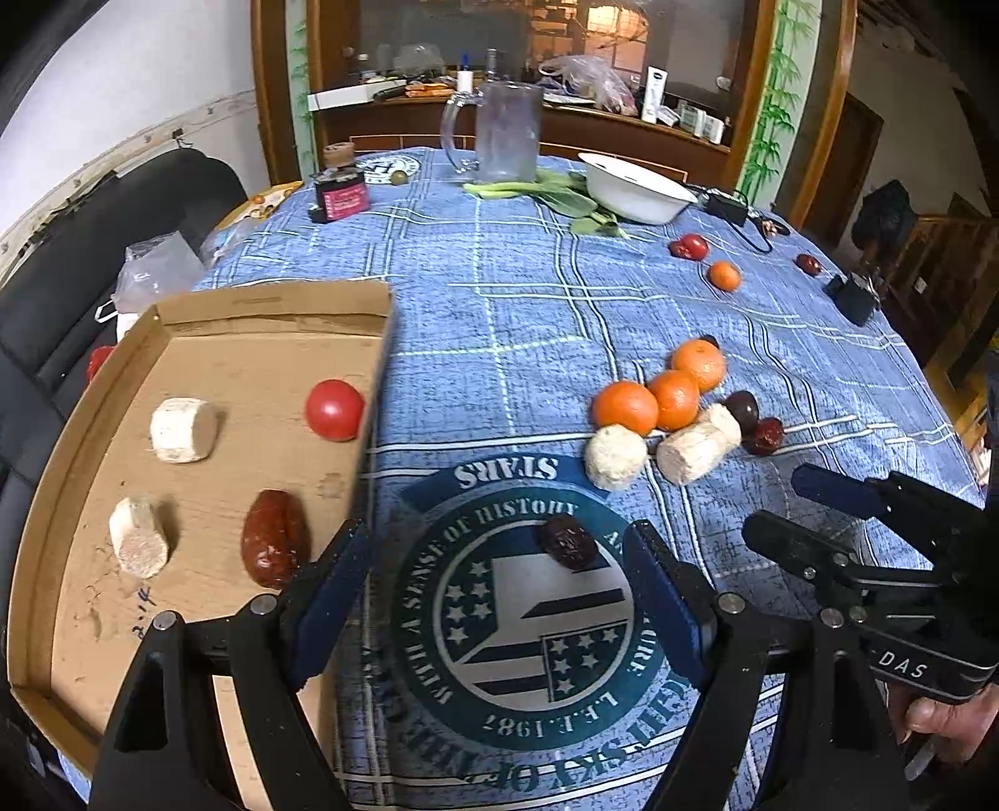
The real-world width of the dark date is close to 18 millimeters.
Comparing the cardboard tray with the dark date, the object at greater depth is the cardboard tray.
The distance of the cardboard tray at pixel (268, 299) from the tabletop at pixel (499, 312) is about 154 millimeters.
